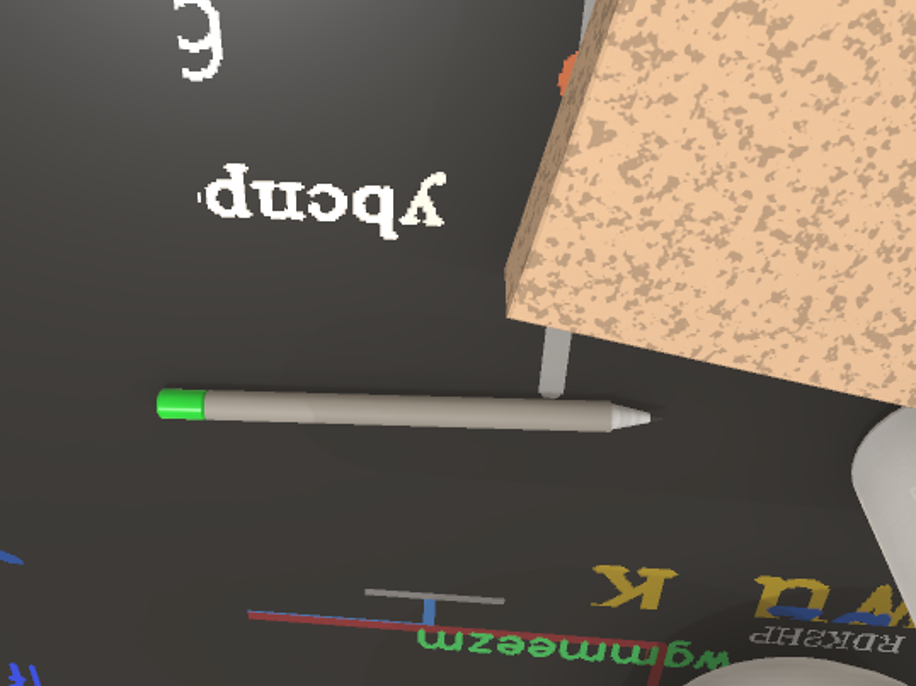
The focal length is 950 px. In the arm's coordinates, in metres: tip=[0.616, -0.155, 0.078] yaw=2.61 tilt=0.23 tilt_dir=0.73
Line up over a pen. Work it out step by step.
Pen: pixel (399, 411)
Spot straight below the gripper: (463, 43)
Gap right in the picture: about -0.011 m
Gap up in the picture: about -0.105 m
Picture right, in the arm's axes = (cos(yaw), sin(yaw)) = (cos(2.61), sin(2.61)) = (-0.862, 0.507)
Picture up, in the arm's axes = (-sin(yaw), cos(yaw)) = (-0.507, -0.862)
Move = gap right * picture right + gap up * picture up = -0.011 * (-0.862, 0.507) + (-0.105) * (-0.507, -0.862) = (0.063, 0.085) m
Goal = tip + move = (0.616, -0.155) + (0.063, 0.085) = (0.679, -0.070) m
Length of the move = sqrt(0.063^2 + 0.085^2) = 0.106 m
Lined up before the move (within 0.02 m)? 0.106 >= 0.02, so no
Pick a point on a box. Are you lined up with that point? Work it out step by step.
Box: pixel (746, 135)
Spot straight below the gripper: (463, 43)
Gap right in the picture: about 0.061 m
Gap up in the picture: about -0.008 m
Picture right, in the arm's axes = (cos(yaw), sin(yaw)) = (cos(2.61), sin(2.61)) = (-0.862, 0.507)
Picture up, in the arm's axes = (-sin(yaw), cos(yaw)) = (-0.507, -0.862)
Move = gap right * picture right + gap up * picture up = 0.061 * (-0.862, 0.507) + (-0.008) * (-0.507, -0.862) = (-0.049, 0.038) m
Goal = tip + move = (0.616, -0.155) + (-0.049, 0.038) = (0.567, -0.117) m
Length of the move = sqrt((-0.049)^2 + 0.038^2) = 0.062 m
Lined up (within 0.02 m)? 0.062 >= 0.02, so no
